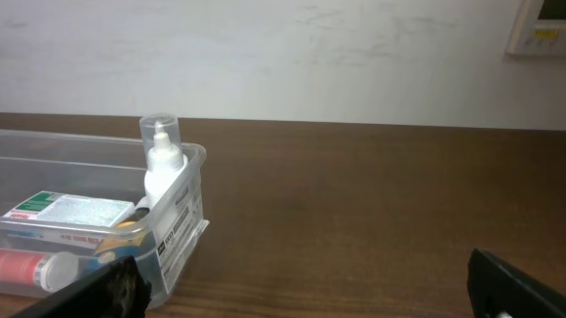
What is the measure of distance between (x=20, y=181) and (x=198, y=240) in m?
0.24

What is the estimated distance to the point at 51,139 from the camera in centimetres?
35.3

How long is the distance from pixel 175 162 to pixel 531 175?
499mm

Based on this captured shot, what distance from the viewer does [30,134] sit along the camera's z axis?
35.7 cm

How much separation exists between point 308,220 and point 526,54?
488 millimetres

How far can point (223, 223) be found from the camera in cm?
36.9

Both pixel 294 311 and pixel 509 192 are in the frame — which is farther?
pixel 509 192

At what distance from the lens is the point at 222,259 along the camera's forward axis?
0.32 meters

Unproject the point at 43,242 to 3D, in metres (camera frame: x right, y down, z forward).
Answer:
(-0.206, 0.072, 0.276)

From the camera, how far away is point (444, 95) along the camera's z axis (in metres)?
0.58

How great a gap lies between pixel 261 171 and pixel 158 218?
0.795 feet

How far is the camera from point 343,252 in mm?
330

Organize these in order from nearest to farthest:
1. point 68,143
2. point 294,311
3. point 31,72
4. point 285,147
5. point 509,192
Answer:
point 294,311, point 68,143, point 509,192, point 285,147, point 31,72

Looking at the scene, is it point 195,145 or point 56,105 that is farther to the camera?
point 56,105

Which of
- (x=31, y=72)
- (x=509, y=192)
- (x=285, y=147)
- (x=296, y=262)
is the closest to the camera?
(x=296, y=262)

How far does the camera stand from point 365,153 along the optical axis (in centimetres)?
51.5

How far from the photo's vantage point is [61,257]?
0.28 m

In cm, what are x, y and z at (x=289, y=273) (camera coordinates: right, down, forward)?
(0.6, 11.1, 30.6)

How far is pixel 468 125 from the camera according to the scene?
23.89 inches

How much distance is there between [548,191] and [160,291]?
498 millimetres

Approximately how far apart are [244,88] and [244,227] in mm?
330

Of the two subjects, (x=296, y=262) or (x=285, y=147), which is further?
(x=285, y=147)

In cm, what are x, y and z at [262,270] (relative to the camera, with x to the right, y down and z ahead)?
(-2.0, 10.9, 31.0)
